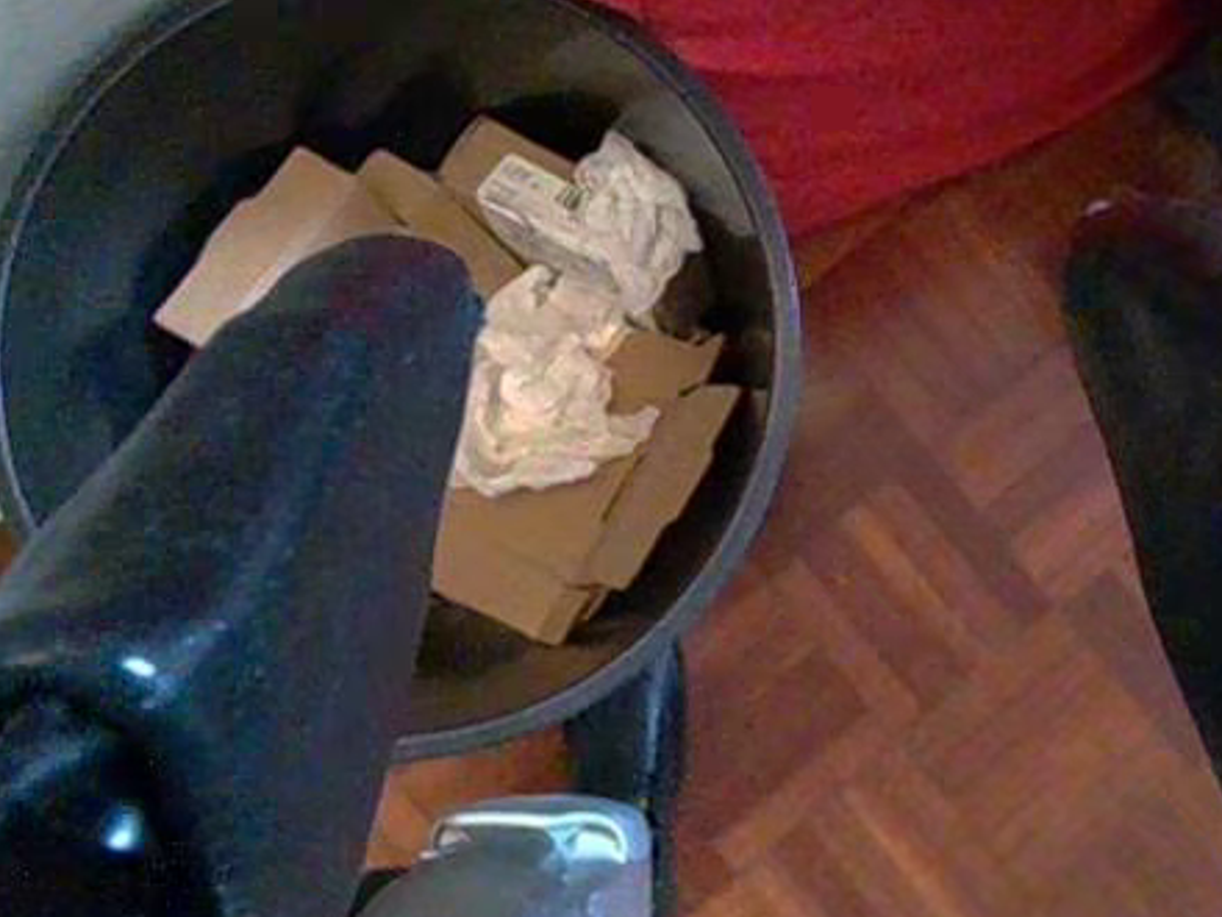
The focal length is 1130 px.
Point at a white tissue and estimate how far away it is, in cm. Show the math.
Pixel: (540, 429)
Edge pixels: (548, 483), (582, 284)
Size in the image = √((582 - 548)² + (483 - 284)²) = 202 px
Actual size ≈ 9.8 cm
Distance = focal length · actual size / size in the image = 1130 · 9.8 / 202 = 54.8 cm
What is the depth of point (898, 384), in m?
0.631
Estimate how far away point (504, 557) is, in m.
0.490
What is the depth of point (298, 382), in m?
0.068
